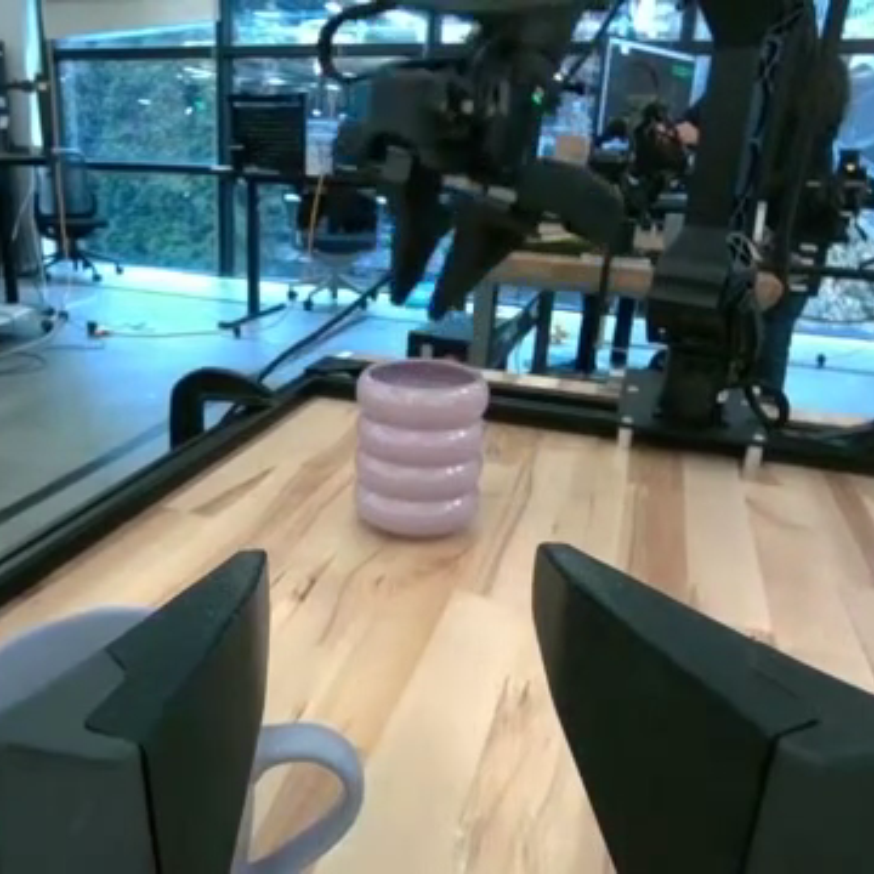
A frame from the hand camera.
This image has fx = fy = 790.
> How far apart are the jaw tips and the lilac mug seen at 423,399?
A: 40.7 centimeters
B: 17.7 centimeters
C: 61.6 centimeters
D: 26.9 centimeters
A
